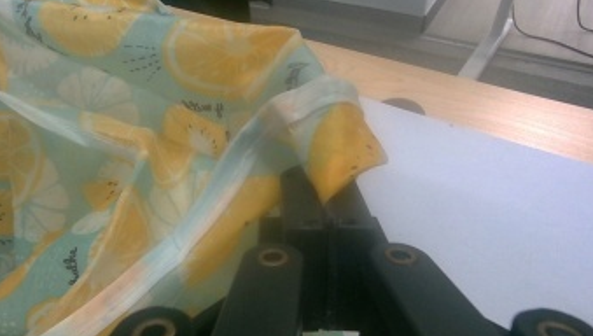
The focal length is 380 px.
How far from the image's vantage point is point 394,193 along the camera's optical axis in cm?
29.2

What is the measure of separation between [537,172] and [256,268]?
0.979ft

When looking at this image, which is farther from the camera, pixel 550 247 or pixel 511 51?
pixel 511 51

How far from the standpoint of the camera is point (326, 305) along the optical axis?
81 millimetres

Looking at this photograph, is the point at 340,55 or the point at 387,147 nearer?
the point at 387,147

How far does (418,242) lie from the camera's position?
0.861 ft

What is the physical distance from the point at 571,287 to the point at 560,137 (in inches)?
6.28

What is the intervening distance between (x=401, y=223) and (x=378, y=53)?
1.389 meters

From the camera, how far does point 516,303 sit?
0.232 m

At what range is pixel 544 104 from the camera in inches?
14.70

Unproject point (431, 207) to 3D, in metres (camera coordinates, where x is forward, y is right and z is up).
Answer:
(0.282, 0.098, -0.029)

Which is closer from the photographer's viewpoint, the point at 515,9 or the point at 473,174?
the point at 473,174

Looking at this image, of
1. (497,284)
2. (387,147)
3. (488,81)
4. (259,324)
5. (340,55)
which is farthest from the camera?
(488,81)

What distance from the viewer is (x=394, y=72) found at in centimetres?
41.9

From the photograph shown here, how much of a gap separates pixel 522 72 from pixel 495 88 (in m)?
1.202

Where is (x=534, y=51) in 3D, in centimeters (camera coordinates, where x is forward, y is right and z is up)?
(147.3, 89.4, 43.8)

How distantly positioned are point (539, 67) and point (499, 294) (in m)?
1.464

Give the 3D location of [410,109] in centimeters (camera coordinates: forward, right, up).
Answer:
(37.9, 11.1, 5.7)

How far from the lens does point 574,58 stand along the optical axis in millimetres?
1430

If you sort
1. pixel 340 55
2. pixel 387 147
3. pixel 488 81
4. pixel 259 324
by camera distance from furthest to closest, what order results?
pixel 488 81, pixel 340 55, pixel 387 147, pixel 259 324

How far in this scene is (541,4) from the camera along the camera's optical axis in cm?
167.2

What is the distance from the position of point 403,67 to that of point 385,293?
0.396m

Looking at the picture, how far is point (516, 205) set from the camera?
27.9 cm
